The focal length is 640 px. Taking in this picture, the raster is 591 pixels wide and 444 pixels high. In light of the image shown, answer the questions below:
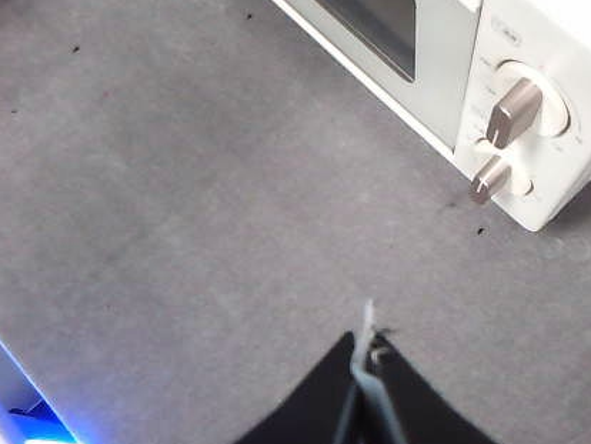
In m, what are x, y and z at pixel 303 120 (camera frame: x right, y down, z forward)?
(0.005, -0.066, 0.418)

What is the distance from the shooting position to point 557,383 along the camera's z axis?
0.349 m

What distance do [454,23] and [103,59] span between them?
11.10 inches

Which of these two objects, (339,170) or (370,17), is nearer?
(370,17)

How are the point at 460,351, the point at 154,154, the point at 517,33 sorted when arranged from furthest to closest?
the point at 154,154
the point at 460,351
the point at 517,33

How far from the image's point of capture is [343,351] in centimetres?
12.1

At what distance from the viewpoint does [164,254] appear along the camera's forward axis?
407mm

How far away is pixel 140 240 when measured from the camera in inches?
16.23

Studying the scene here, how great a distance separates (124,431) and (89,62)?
0.794ft

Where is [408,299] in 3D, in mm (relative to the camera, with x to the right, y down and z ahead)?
(67, 46, 376)

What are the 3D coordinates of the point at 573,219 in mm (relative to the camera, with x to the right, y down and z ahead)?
(166, -2, 372)

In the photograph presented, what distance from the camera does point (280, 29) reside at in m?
0.438

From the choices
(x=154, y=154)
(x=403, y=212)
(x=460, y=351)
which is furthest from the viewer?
(x=154, y=154)

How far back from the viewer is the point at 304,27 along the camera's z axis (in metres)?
0.412

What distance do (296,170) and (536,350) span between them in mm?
181

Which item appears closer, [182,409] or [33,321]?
[182,409]

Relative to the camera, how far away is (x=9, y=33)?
0.468 meters

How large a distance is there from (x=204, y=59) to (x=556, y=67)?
0.280 meters

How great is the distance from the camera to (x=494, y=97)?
10.27 inches

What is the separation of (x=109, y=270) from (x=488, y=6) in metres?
0.283

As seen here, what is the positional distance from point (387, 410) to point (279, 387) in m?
0.287

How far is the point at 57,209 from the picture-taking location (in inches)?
16.78

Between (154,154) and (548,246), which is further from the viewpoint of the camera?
(154,154)
